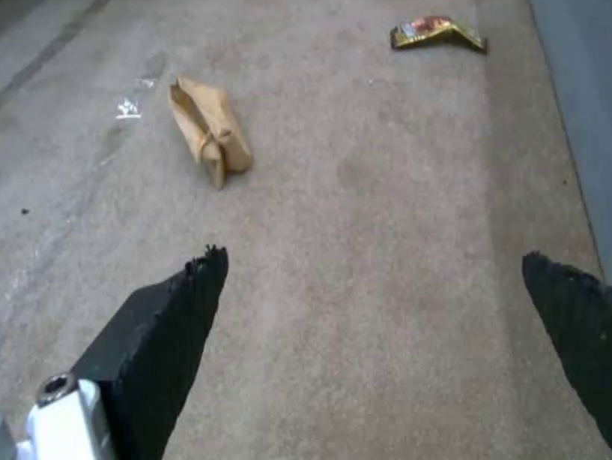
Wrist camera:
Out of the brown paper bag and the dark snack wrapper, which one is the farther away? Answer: The dark snack wrapper.
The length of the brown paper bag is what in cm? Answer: 16.1 centimetres.
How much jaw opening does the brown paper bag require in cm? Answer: 9.0 centimetres.
